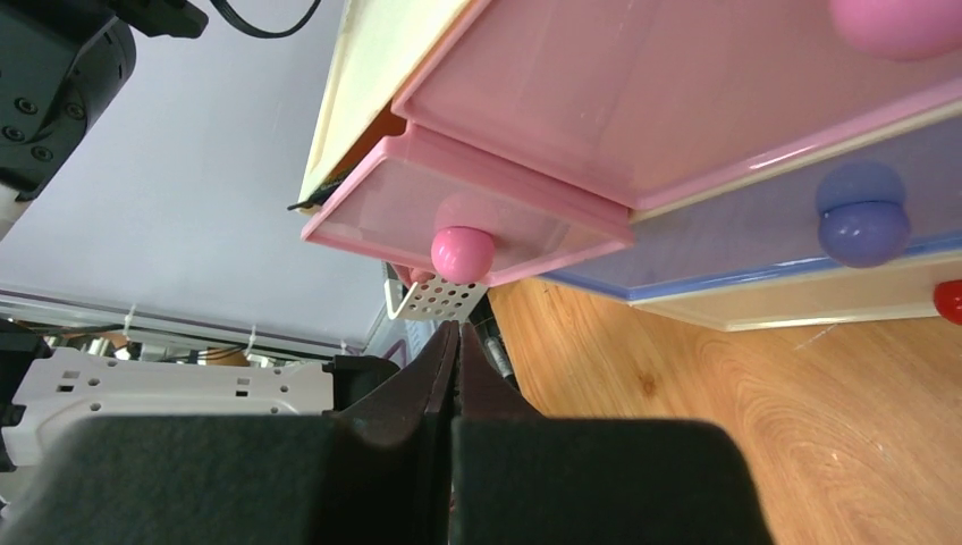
In the gripper's forward direction, the gap from the tips to the purple knob at x=863, y=227 measures 0.5 cm.
In the gripper's forward direction, the gap from the tips to the red knob at x=946, y=295 measures 1.6 cm.
In the gripper's forward direction, the gap from the tips to the round pink knob at x=462, y=249 measures 1.4 cm.
Compared with the fingertips, the purple knob at x=863, y=227 sits off to the side by 10.3 cm to the right.
The lateral shift required before the jaws line up with the round pink knob at x=462, y=249 is 0.2 cm to the right.
Centering the tool tip on the red knob at x=946, y=295 calls for a sideways translation of 16.1 cm to the right.
